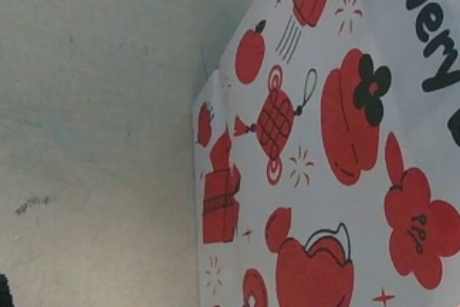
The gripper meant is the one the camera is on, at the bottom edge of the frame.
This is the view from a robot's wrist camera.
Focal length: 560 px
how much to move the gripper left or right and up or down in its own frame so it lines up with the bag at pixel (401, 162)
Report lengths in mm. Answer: right 50 mm / down 36 mm
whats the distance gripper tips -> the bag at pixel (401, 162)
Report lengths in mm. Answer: 116 mm
